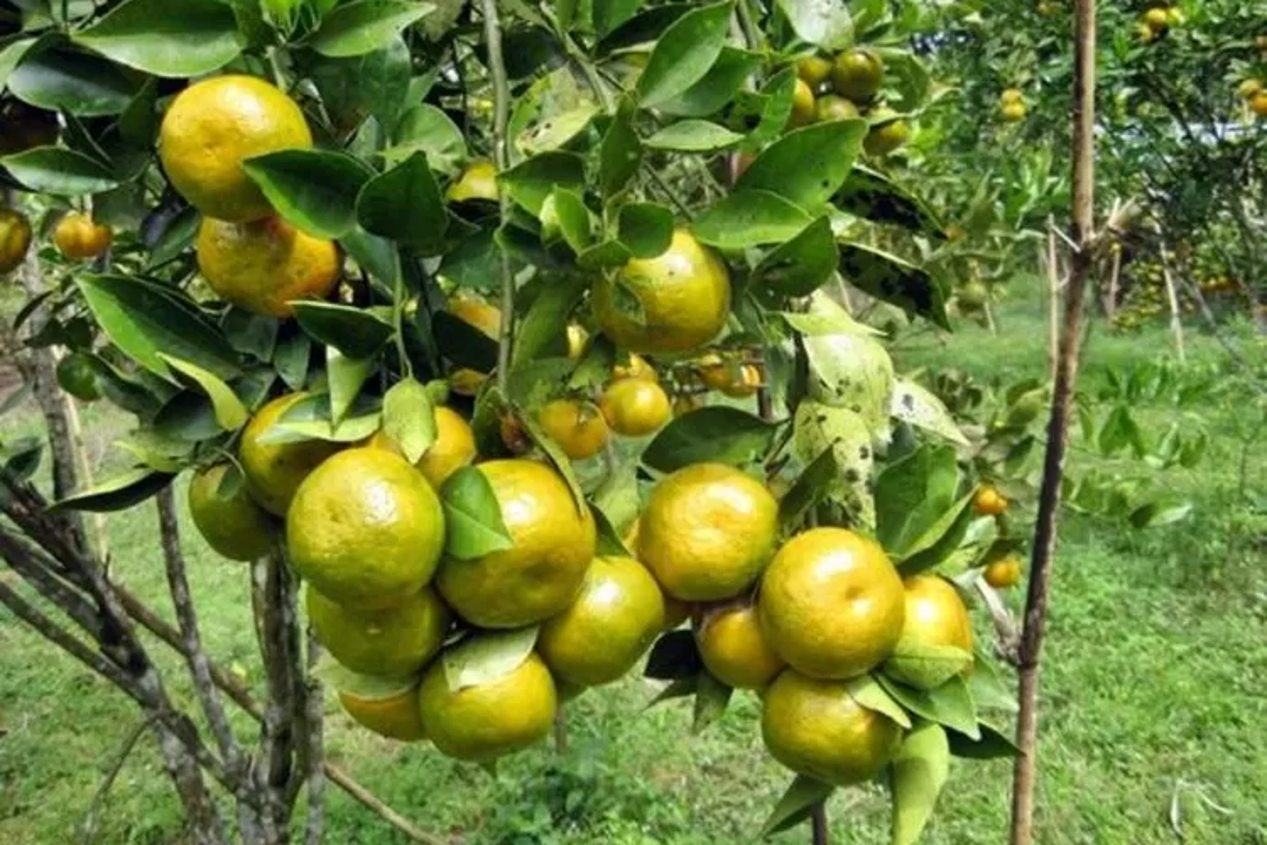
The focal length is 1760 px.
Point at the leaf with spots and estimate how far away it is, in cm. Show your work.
Pixel: (894, 283)
Opposite edges: (840, 250), (948, 318)
Size in pixels = sqrt((948 - 840)**2 + (318 - 250)**2) = 128 px
Real size ~ 6.3 cm
Distance = focal length * real size / size in pixels = 1760 * 6.3 / 128 = 86.6 cm
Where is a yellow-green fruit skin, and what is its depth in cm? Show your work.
Pixel: (365, 529)
Opposite edges: (330, 458), (402, 602)
Size in pixels = sqrt((402 - 330)**2 + (602 - 458)**2) = 161 px
Real size ~ 6.5 cm
Distance = focal length * real size / size in pixels = 1760 * 6.5 / 161 = 71.1 cm
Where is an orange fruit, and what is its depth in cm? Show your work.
Pixel: (529, 553)
Opposite edges: (487, 627), (560, 475)
Size in pixels = sqrt((560 - 487)**2 + (627 - 475)**2) = 169 px
Real size ~ 7.1 cm
Distance = focal length * real size / size in pixels = 1760 * 7.1 / 169 = 73.9 cm
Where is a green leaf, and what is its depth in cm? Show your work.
Pixel: (154, 325)
Opposite edges: (76, 281), (237, 370)
Size in pixels = sqrt((237 - 76)**2 + (370 - 281)**2) = 184 px
Real size ~ 8.3 cm
Distance = focal length * real size / size in pixels = 1760 * 8.3 / 184 = 79.4 cm
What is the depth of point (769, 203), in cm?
76.1
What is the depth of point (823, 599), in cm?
76.1
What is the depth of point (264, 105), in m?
0.738
